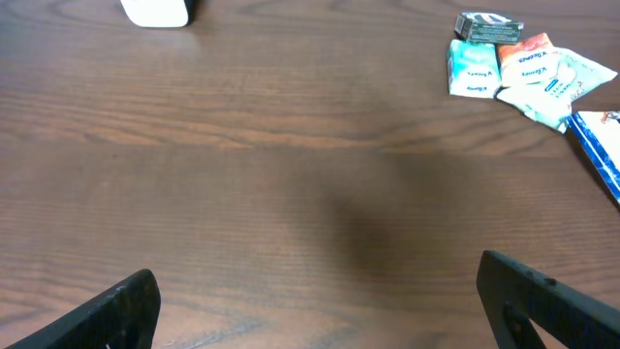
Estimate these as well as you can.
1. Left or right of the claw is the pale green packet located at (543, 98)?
Looks like right.
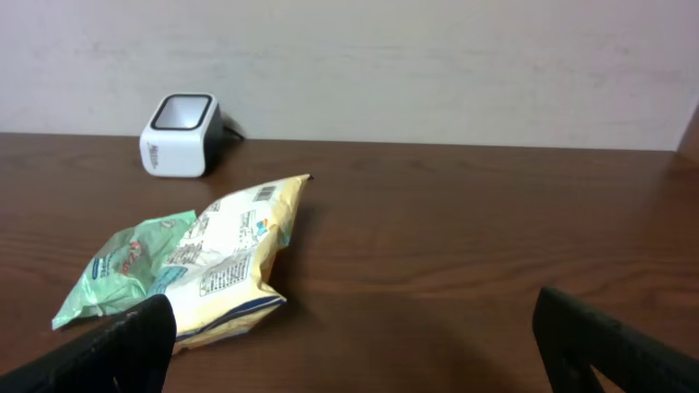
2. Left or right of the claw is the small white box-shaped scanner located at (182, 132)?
Looks like left.
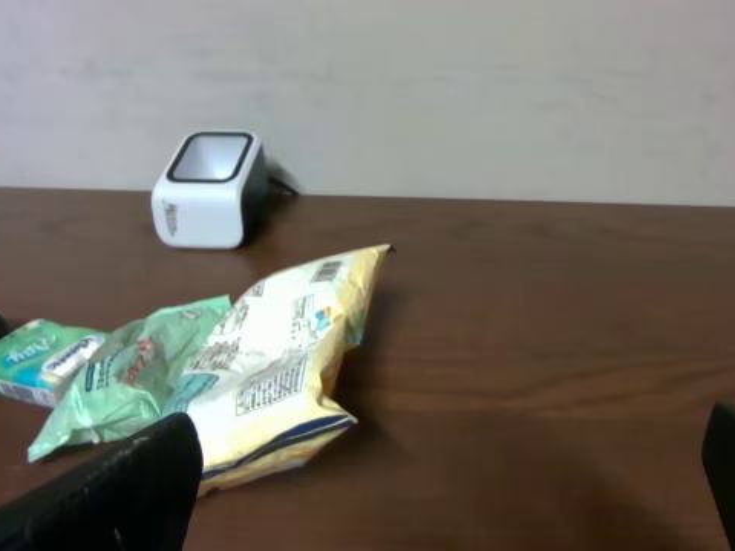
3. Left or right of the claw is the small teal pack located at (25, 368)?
Looks like left.
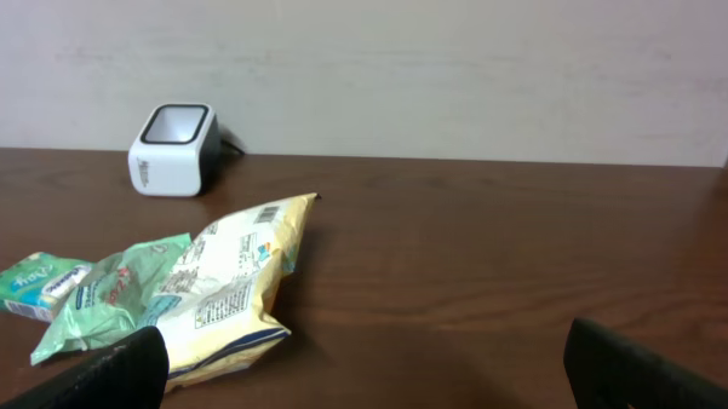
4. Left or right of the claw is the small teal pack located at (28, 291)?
Looks like left.
